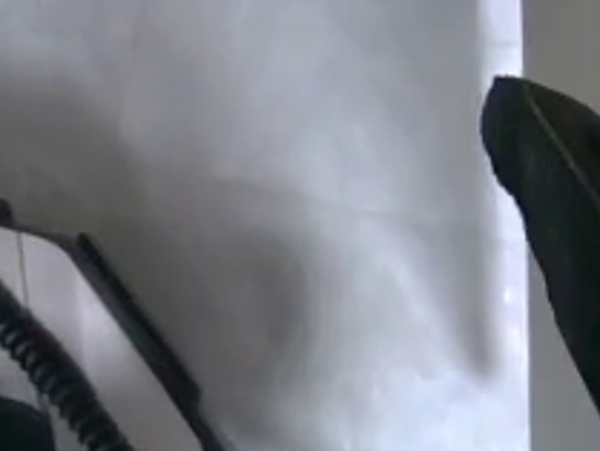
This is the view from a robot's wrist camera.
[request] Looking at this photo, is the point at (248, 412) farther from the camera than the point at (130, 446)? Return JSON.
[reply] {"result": true}
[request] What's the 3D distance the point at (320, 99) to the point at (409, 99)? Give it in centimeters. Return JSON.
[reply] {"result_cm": 6.7}
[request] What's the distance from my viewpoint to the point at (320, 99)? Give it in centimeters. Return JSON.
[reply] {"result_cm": 76.9}
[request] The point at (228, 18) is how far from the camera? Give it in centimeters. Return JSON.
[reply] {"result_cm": 76.6}
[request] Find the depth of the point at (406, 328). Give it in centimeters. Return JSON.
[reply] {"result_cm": 77.5}
